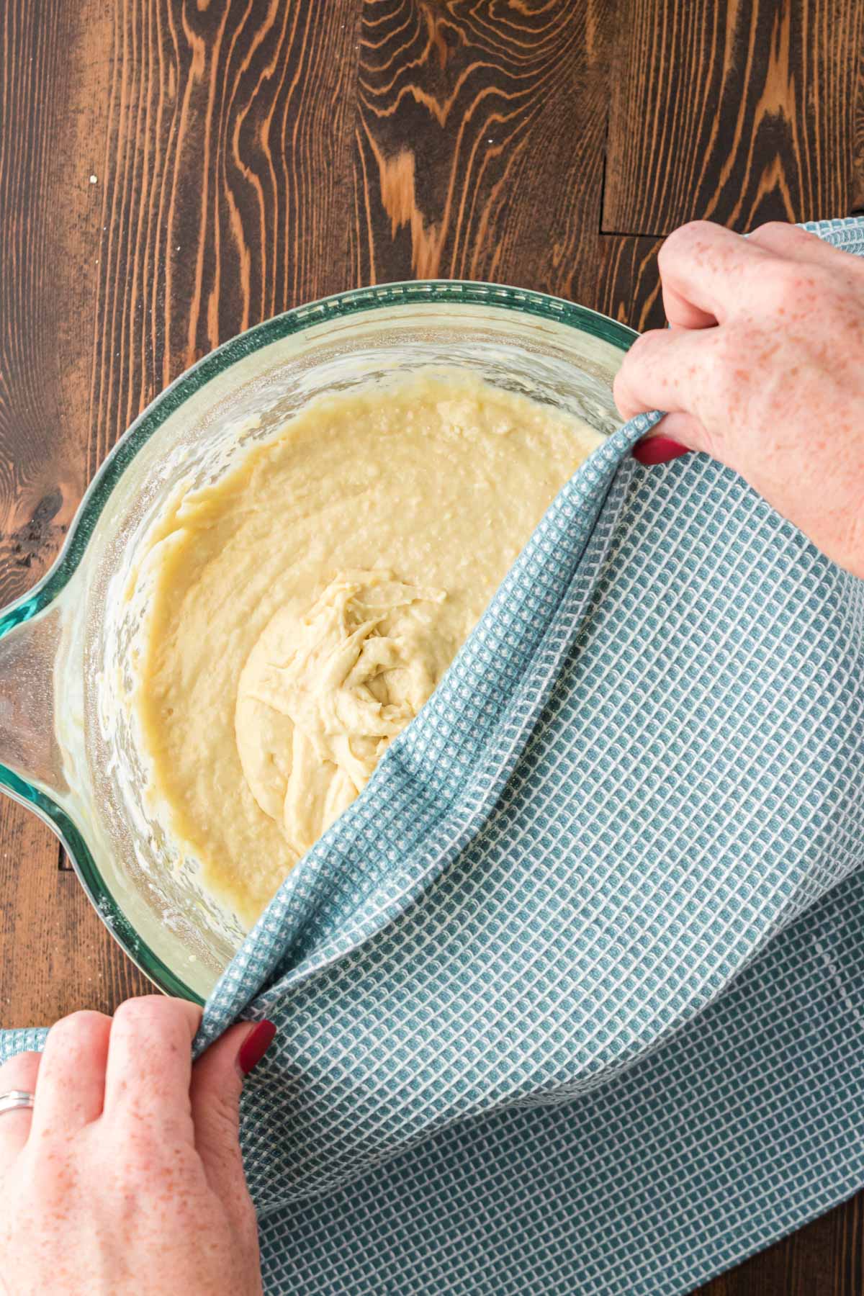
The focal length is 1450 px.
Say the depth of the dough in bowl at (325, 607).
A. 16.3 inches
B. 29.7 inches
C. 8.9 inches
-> A.
